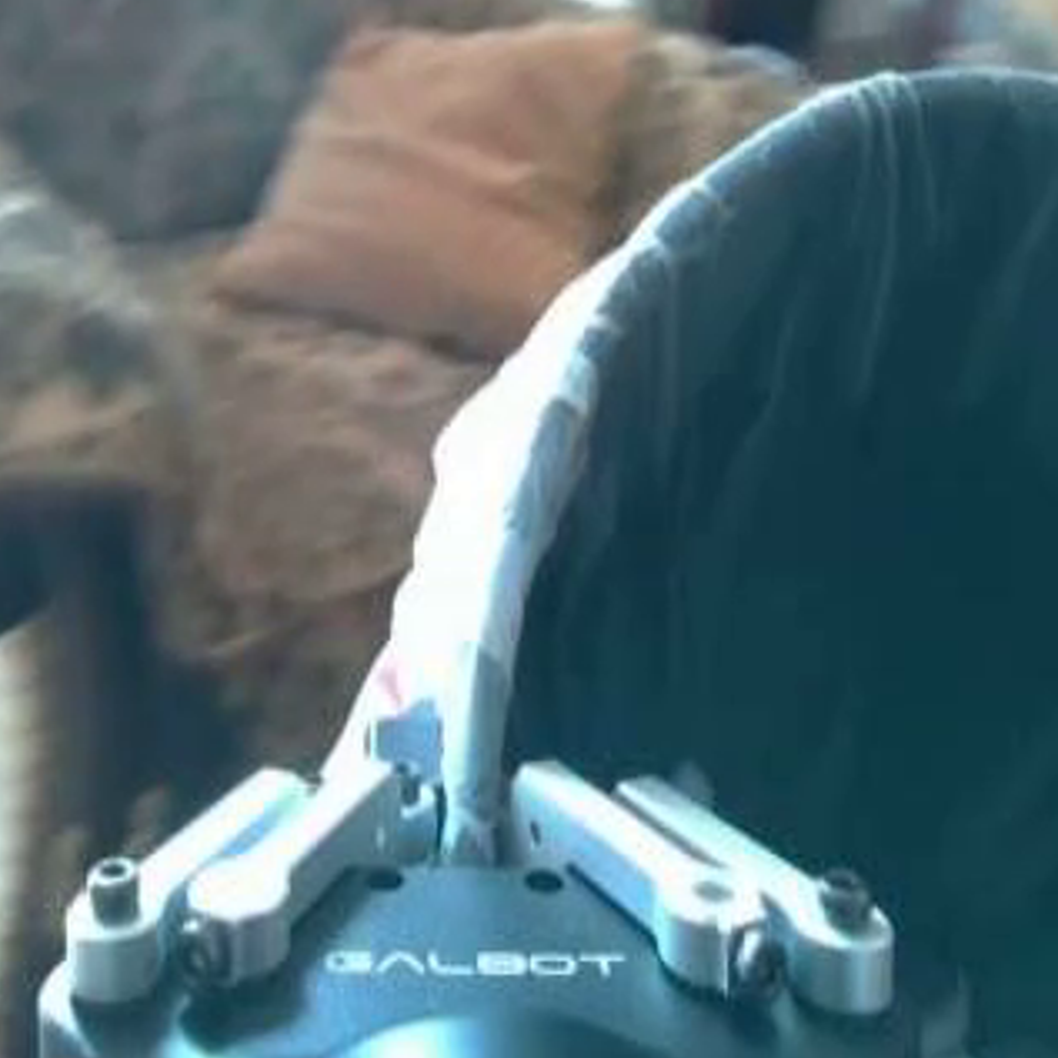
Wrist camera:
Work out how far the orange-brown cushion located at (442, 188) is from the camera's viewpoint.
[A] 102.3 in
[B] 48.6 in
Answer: B
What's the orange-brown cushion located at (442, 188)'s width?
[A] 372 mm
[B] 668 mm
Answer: A
